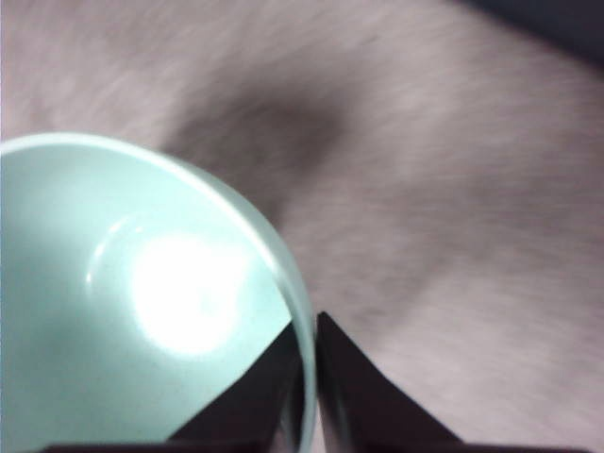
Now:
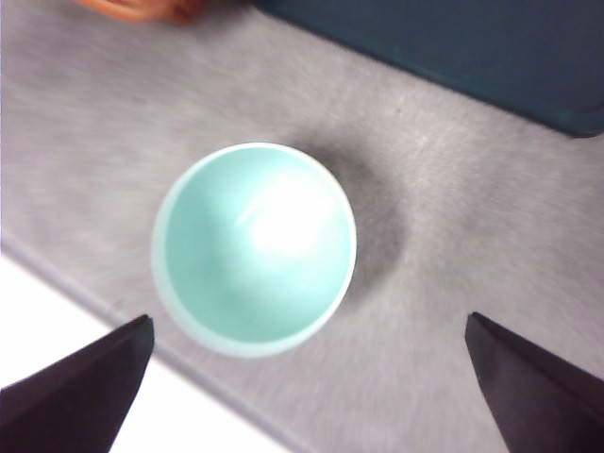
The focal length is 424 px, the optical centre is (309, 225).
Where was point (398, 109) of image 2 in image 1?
[371, 38]
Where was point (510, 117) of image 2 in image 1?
[575, 65]
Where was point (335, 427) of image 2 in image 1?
out of view
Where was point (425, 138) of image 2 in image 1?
[416, 96]
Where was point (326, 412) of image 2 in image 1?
out of view
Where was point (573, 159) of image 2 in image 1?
out of view
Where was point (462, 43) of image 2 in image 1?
out of view
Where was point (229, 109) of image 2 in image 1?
[68, 22]
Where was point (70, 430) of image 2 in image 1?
on the gripper
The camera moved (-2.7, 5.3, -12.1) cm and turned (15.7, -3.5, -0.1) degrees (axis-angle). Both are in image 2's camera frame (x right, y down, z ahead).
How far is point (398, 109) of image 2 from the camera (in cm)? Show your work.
Match in image 1: (371, 38)
Lens distortion: small
Corrected for the turn = (371, 38) rotated by (-15.7, 3.5, 0.1) degrees = (392, 164)
Parallax in y = 164 - 109 = 55 px
Pixels from centre = 164 - 225 = -61 px
Depth = (focal length * move down - pixels from centre * move ahead) / parallax = (424 * 5.3 - (-61) * (-12.1)) / 55 = (2247.2 - 738.1) / 55 = 1509.1 / 55 = 27.4 cm
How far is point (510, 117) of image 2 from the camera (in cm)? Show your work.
Match in image 1: (575, 65)
Lens distortion: small
Corrected for the turn = (575, 65) rotated by (-15.7, 3.5, 0.1) degrees = (594, 185)
Parallax in x = 594 - 510 = 84 px
Pixels from centre = 594 - 309 = 285 px
Depth = (focal length * move right - pixels from centre * move ahead) / parallax = (424 * (-2.7) - 285 * (-12.1)) / 84 = (-1144.8 - (-3448.5)) / 84 = 2303.7 / 84 = 27.4 cm
